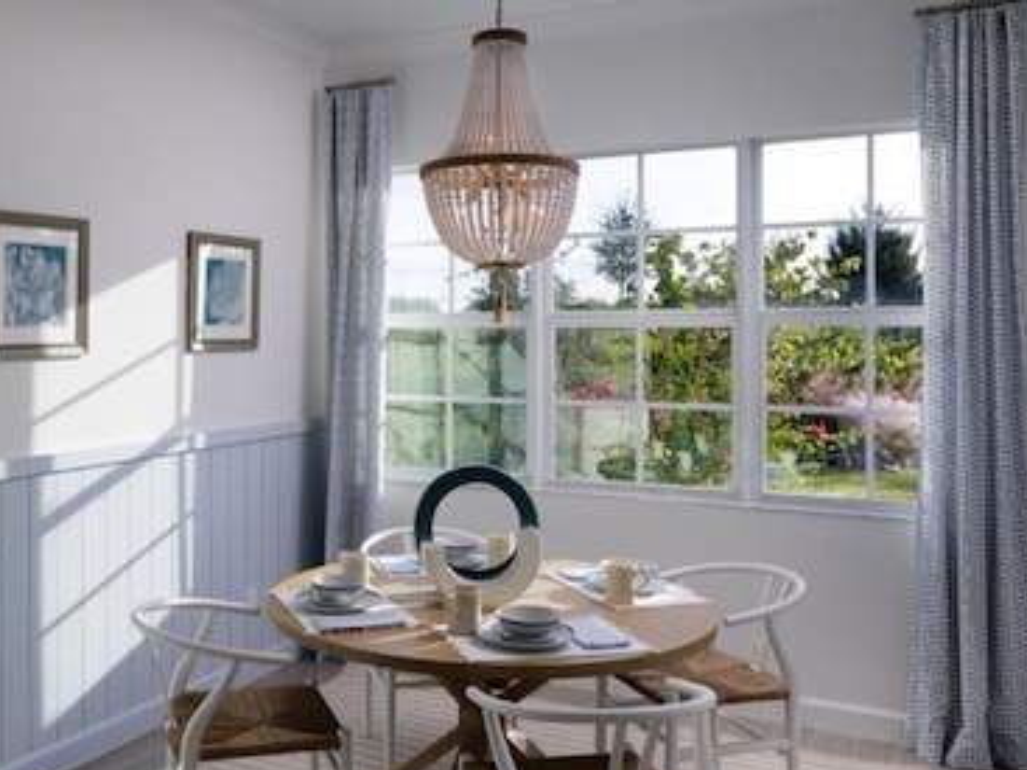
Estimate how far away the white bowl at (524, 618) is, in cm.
283.8
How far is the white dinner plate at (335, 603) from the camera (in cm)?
314.3
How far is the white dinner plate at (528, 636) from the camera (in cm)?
282.2
